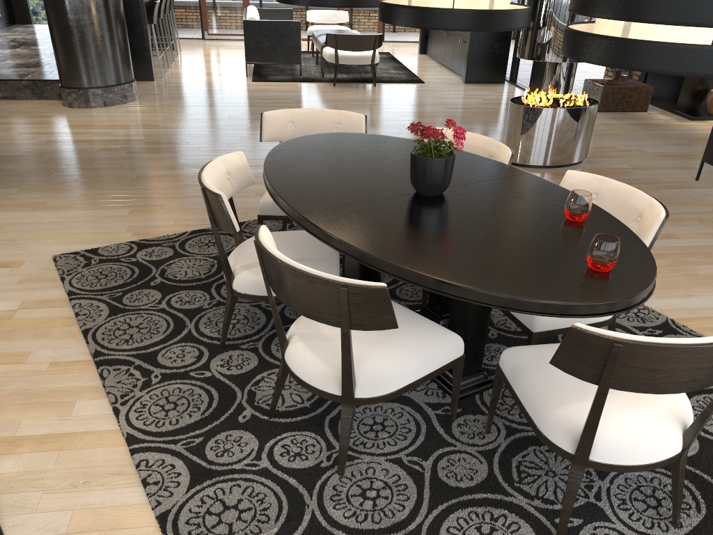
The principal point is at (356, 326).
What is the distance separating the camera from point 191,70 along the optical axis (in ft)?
30.5

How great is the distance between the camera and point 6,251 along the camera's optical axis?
12.3 feet

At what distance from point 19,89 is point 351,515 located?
7356 mm

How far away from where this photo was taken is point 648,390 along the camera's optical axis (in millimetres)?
1688

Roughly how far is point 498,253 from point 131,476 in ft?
4.96

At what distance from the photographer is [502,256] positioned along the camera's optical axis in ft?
6.77

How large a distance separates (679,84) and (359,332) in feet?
23.9

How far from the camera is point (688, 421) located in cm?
195

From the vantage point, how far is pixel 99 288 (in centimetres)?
335

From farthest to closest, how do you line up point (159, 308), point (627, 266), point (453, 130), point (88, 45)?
point (88, 45), point (159, 308), point (453, 130), point (627, 266)

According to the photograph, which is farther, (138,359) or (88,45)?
(88,45)

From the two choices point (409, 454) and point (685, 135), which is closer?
point (409, 454)

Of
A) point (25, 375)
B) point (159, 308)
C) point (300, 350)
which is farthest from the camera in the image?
point (159, 308)

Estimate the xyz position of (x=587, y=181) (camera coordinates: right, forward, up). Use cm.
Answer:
(104, 277, 65)

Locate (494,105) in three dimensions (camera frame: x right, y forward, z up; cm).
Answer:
(176, 782, 281)

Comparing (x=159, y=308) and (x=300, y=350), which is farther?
(x=159, y=308)

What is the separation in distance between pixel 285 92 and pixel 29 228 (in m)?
4.90

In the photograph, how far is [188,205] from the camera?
14.8 ft

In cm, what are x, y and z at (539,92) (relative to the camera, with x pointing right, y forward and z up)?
(159, 532, 202)

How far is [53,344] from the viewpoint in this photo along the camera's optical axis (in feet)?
9.53

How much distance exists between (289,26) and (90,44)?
3.04 meters

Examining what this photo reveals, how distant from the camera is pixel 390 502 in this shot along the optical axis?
2.12 metres

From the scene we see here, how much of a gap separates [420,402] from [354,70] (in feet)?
27.4
